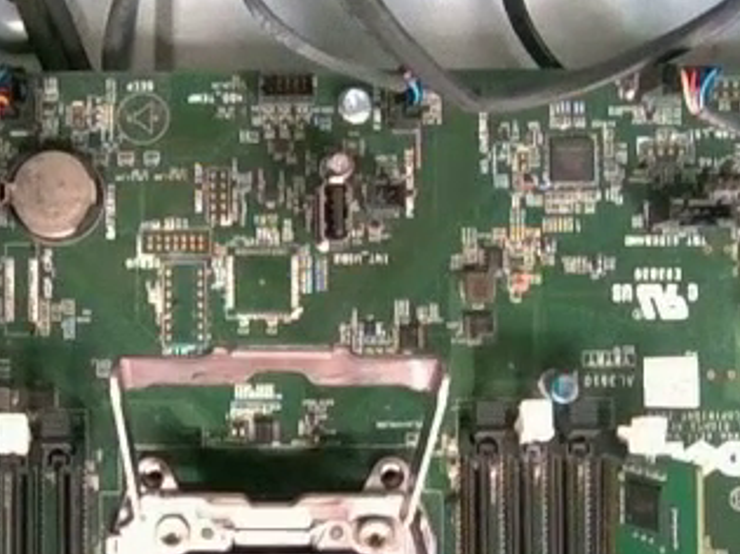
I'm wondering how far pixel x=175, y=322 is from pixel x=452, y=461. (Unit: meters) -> 0.073 m
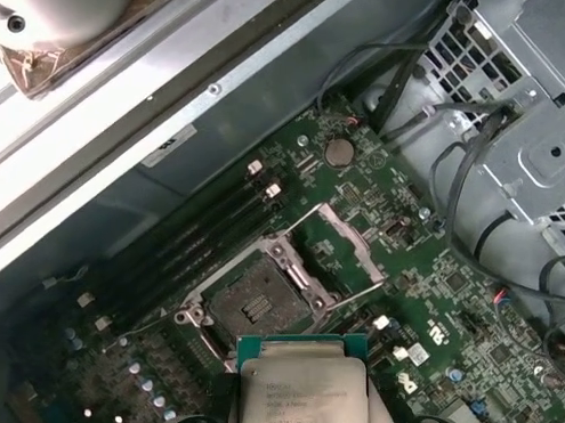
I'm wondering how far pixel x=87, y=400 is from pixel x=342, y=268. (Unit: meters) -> 0.203 m
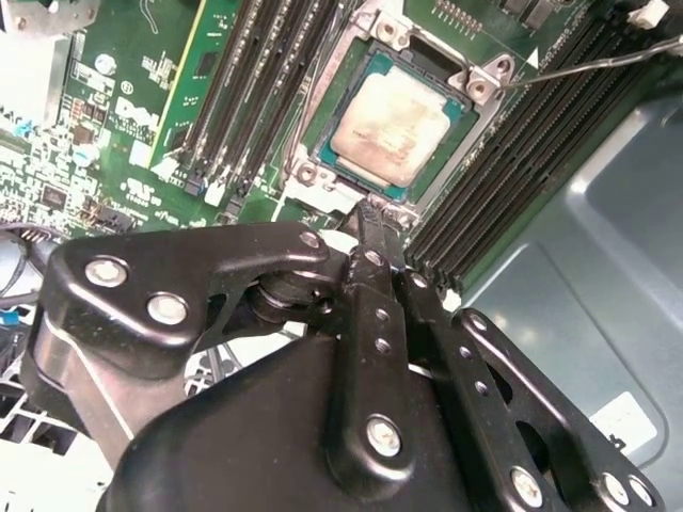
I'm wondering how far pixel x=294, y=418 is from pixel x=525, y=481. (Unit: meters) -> 0.038 m
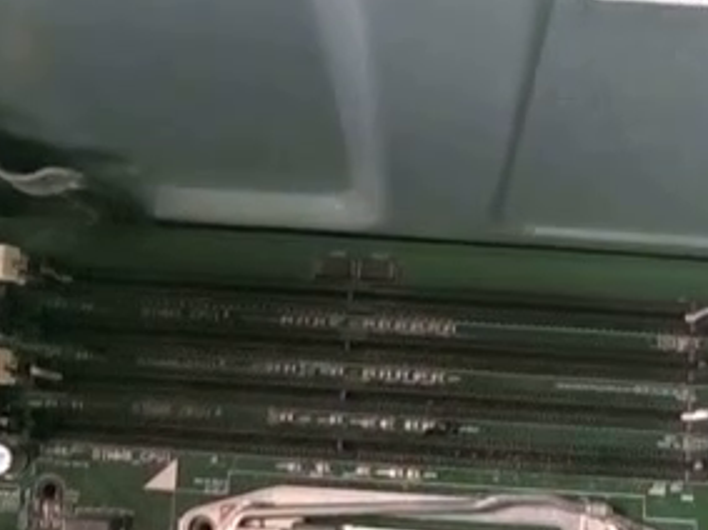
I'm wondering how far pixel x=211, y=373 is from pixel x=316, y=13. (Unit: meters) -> 0.098 m
